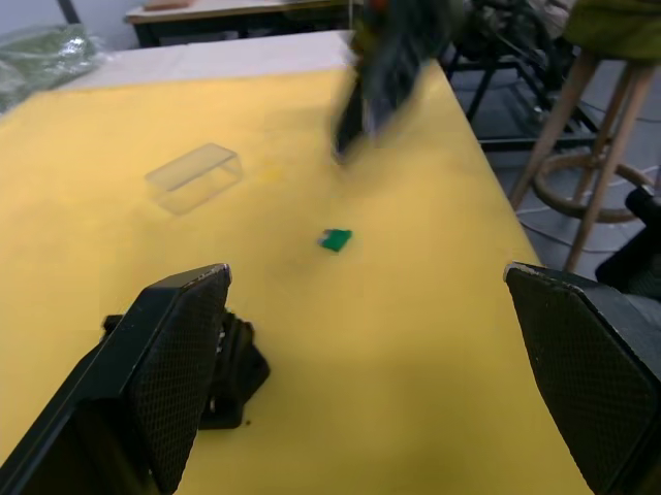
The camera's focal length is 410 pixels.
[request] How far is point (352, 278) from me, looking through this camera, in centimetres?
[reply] Around 22.9 centimetres.
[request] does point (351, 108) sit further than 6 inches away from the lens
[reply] Yes.
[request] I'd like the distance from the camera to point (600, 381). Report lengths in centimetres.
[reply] Estimated at 6.7 centimetres.
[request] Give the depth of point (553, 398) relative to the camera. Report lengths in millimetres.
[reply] It's about 82 millimetres away.
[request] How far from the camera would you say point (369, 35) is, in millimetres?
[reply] Somewhere near 243 millimetres.
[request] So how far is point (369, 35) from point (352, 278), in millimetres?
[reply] Somewhere around 147 millimetres.
